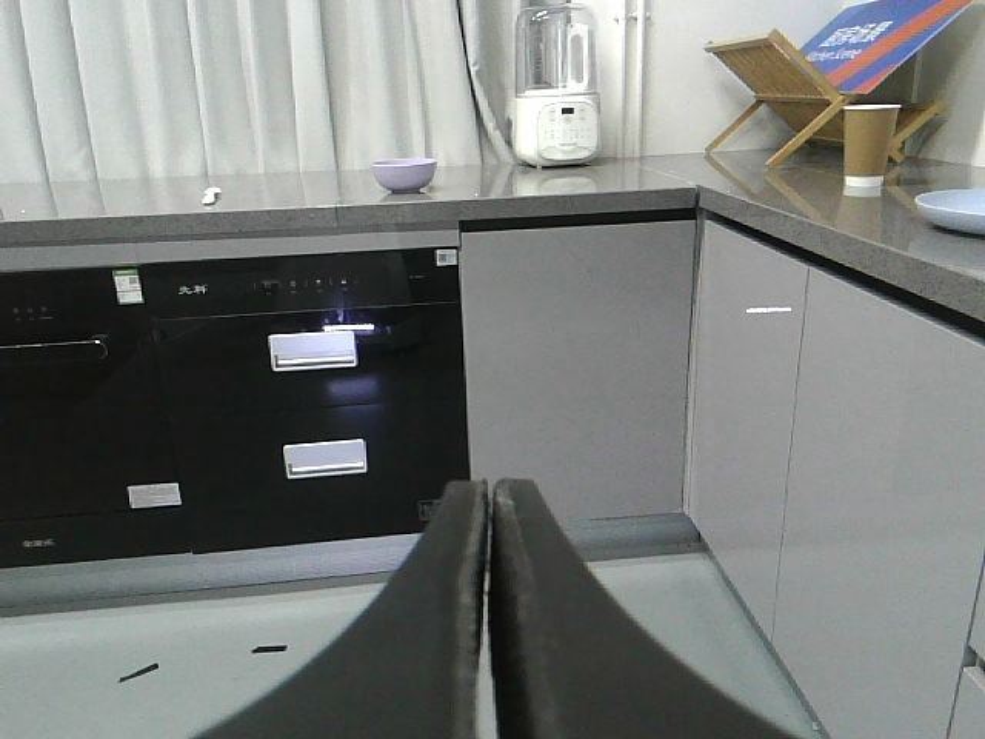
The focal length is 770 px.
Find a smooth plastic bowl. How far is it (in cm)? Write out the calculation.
Pixel: (405, 173)
Edges: (374, 175), (433, 175)
Size in the image = 433 - 374 = 59 px
True size ≈ 11.4 cm
Distance from the camera = focal length · true size / size in the image = 770 · 11.4 / 59 = 148.8 cm
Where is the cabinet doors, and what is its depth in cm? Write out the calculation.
Pixel: (579, 370)
Edges: (465, 374), (688, 368)
Size in the image = √((688 - 465)² + (374 - 368)²) = 223 px
True size ≈ 45.8 cm
Distance from the camera = focal length · true size / size in the image = 770 · 45.8 / 223 = 158.1 cm
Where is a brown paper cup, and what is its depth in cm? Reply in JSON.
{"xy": [870, 145], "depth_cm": 127.7}
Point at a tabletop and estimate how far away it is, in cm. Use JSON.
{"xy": [585, 185], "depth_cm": 153.9}
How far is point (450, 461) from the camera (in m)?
1.615
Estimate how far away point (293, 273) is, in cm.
145.2
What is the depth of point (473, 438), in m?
1.599
